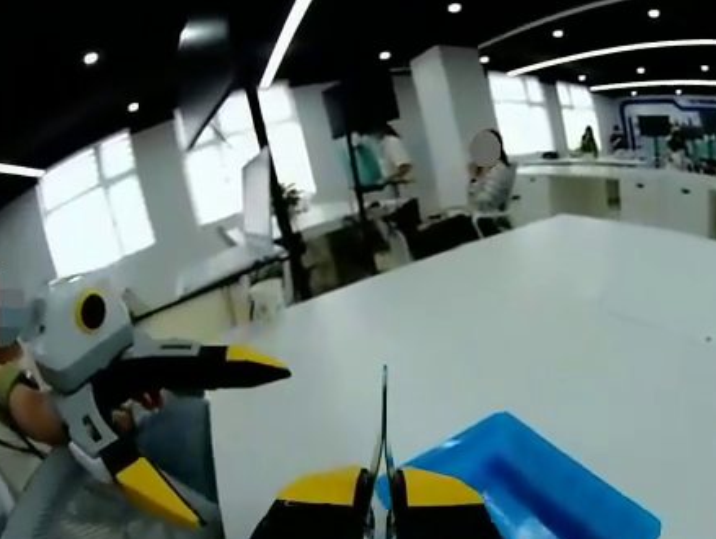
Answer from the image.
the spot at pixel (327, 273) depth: 9.1 ft
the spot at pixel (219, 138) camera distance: 11.7 ft
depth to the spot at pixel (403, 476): 0.3 ft
